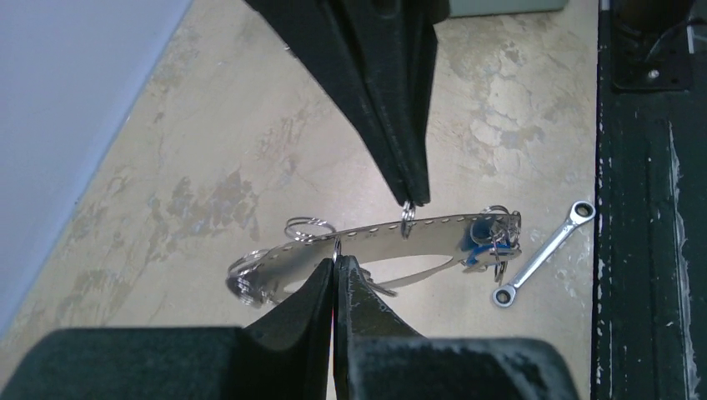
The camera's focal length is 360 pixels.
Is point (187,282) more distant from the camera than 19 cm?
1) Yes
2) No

1

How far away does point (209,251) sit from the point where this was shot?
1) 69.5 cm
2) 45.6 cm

2

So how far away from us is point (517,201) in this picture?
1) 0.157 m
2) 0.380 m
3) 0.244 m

2

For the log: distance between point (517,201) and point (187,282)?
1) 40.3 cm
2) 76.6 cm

1

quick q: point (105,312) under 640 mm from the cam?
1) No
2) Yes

2

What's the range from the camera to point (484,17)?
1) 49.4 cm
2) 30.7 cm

1

